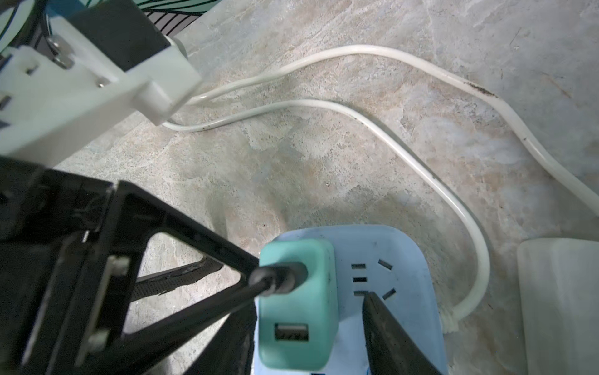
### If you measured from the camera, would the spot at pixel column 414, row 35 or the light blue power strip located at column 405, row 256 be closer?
The light blue power strip located at column 405, row 256

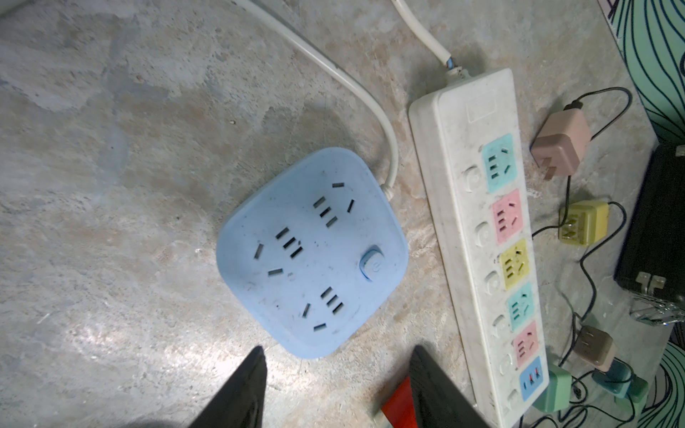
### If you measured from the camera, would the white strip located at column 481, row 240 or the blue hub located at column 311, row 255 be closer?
The blue hub

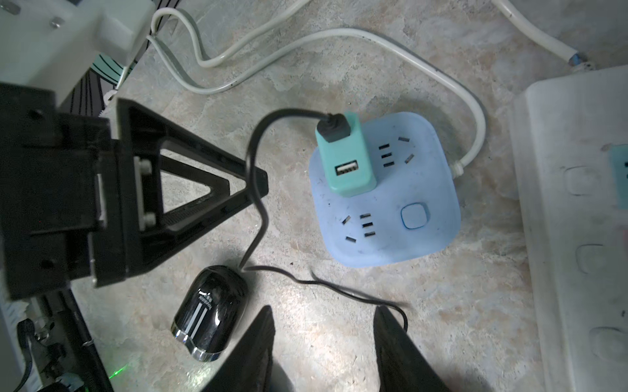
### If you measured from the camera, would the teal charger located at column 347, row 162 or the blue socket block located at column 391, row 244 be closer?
The teal charger

